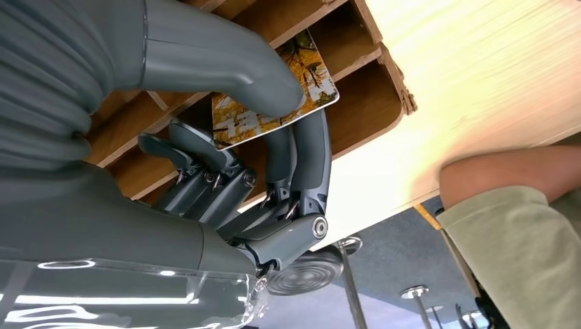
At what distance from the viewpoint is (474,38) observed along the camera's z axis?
0.243 meters

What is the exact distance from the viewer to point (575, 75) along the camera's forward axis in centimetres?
27.9

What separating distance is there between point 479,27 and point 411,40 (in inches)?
2.10

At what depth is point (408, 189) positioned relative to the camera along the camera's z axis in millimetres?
387

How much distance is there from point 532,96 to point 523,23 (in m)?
0.087

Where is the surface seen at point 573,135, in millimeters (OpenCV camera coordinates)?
(313, -31, 337)

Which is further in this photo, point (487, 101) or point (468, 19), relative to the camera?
point (487, 101)

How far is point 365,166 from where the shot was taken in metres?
0.351

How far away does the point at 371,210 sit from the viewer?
1.374ft

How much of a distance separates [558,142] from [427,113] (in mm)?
177

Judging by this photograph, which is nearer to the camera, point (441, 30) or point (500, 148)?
point (441, 30)

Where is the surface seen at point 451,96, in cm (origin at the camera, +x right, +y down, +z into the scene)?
(15.0, -6.2, 28.5)

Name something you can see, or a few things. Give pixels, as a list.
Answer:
- card (314, 81)

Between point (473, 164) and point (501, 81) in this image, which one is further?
point (473, 164)

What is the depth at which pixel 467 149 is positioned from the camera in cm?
34.0

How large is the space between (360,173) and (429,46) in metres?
0.158

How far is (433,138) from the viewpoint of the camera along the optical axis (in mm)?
323

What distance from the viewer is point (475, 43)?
0.247m
